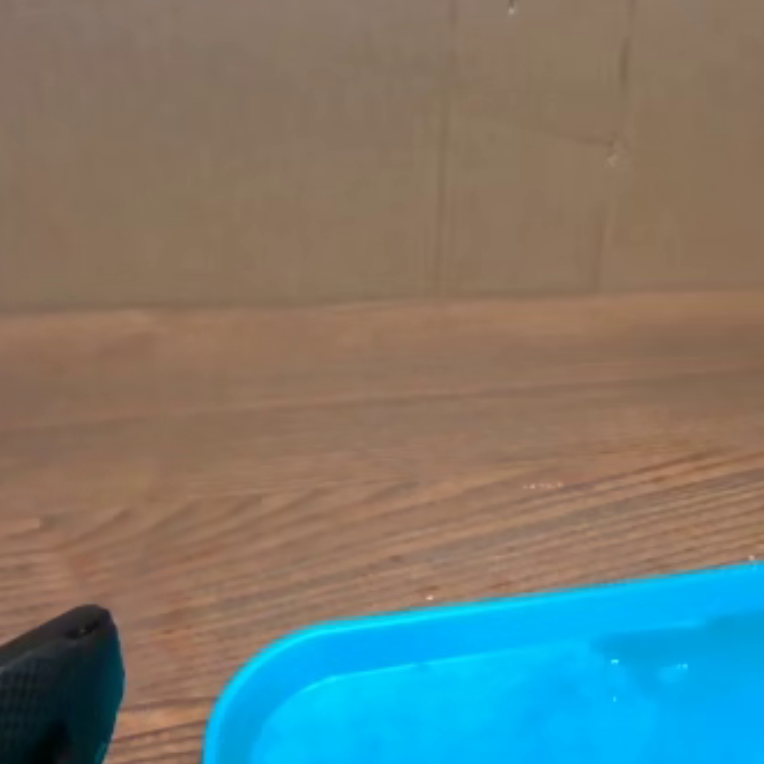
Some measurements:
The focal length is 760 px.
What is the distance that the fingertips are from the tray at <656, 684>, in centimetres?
Around 23.5 centimetres to the tray at <656, 684>.

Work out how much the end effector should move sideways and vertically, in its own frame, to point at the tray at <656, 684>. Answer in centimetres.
Go 6.9 centimetres right and 17.0 centimetres down.

